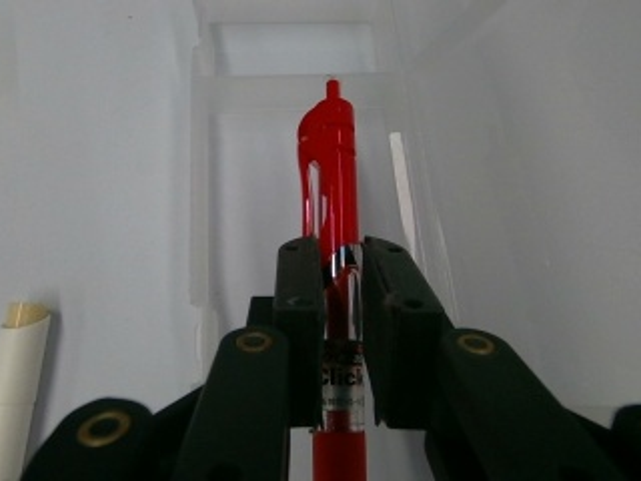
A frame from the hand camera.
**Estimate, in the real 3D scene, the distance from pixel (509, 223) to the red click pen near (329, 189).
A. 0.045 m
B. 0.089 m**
B.

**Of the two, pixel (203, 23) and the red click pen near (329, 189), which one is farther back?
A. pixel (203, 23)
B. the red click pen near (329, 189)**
A.

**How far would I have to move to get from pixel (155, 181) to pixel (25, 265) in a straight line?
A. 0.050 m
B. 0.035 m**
A.

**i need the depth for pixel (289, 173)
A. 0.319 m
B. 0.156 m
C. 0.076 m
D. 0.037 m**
B.

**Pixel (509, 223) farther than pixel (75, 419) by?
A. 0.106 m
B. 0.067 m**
A.

